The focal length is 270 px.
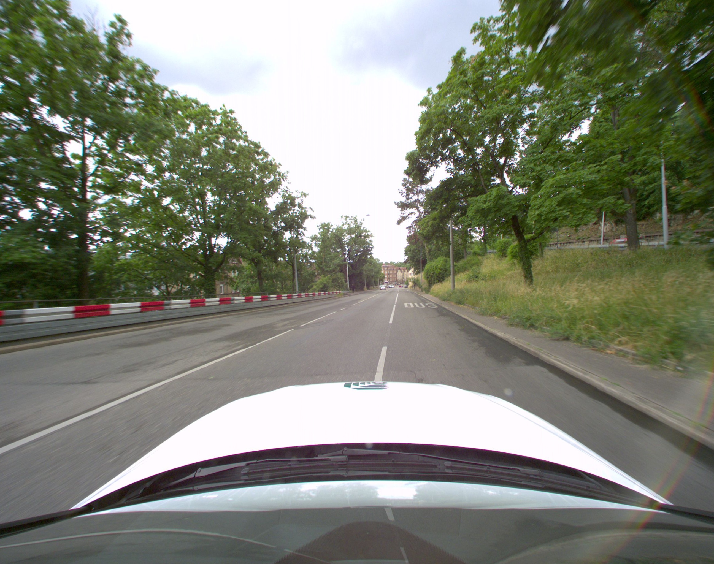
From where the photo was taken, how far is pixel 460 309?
49.1ft

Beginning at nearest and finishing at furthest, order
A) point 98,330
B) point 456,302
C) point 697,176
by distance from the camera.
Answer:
1. point 697,176
2. point 98,330
3. point 456,302

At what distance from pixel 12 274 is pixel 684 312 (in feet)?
52.4

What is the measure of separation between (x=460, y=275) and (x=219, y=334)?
33.5 metres

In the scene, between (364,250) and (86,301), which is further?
(364,250)

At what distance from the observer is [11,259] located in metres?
7.83

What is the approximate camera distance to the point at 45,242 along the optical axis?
9.08 meters

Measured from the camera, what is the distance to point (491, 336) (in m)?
7.96

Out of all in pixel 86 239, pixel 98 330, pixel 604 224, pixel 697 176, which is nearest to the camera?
pixel 697 176

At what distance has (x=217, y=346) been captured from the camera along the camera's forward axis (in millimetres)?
6614

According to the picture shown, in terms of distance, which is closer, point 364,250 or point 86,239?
point 86,239

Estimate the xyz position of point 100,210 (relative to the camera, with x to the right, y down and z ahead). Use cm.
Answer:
(-955, -252, 975)

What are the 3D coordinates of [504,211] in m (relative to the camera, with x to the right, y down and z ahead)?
(7.00, -3.34, 13.12)

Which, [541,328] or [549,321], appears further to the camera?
[549,321]

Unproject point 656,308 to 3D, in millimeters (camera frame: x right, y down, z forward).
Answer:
(5742, 532, 5206)

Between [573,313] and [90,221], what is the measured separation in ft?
57.4

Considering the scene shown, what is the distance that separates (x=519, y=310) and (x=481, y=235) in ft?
112

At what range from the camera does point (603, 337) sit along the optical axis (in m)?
5.67

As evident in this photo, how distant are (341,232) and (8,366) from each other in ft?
174

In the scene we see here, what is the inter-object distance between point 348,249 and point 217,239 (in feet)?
162

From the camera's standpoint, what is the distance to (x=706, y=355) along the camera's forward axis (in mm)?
3864

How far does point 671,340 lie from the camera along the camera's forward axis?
4379 mm

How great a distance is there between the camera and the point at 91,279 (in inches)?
458
